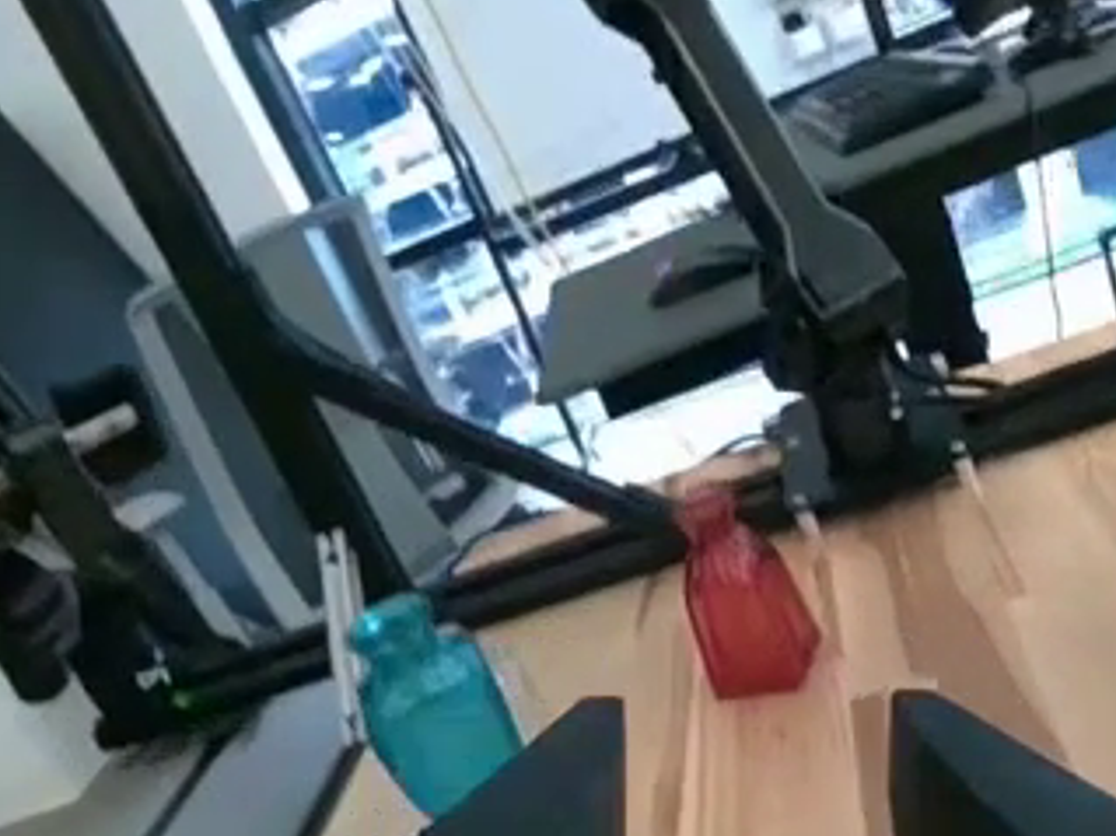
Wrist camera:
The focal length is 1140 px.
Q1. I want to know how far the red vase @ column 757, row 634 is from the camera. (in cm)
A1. Roughly 59.8 centimetres from the viewpoint.

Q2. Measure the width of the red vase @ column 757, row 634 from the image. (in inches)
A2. I'd say 2.3 inches.

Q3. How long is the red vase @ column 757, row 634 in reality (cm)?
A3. I'd put the red vase @ column 757, row 634 at 11.1 centimetres.

